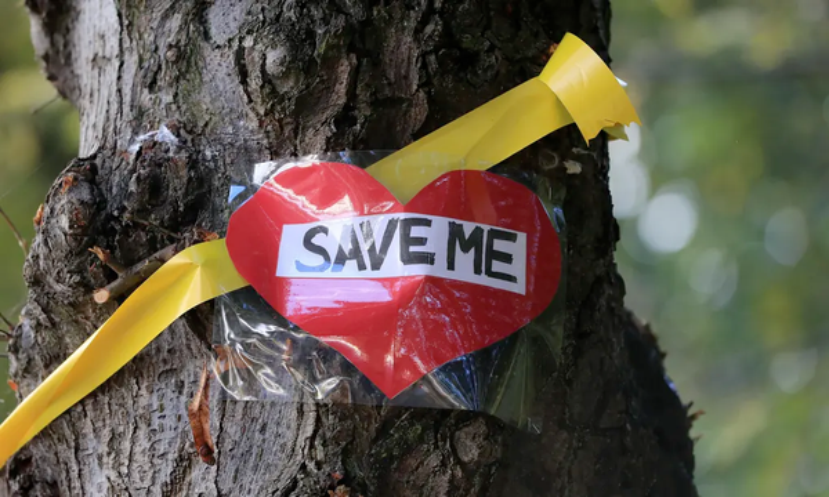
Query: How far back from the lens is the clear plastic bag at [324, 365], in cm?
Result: 79.7
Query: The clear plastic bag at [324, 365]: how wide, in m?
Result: 0.297
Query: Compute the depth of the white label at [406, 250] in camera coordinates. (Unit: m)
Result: 0.785
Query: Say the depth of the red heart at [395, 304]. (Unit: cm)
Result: 78.0
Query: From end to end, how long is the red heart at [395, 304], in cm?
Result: 28.4
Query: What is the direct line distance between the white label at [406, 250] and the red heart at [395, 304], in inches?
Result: 1.8
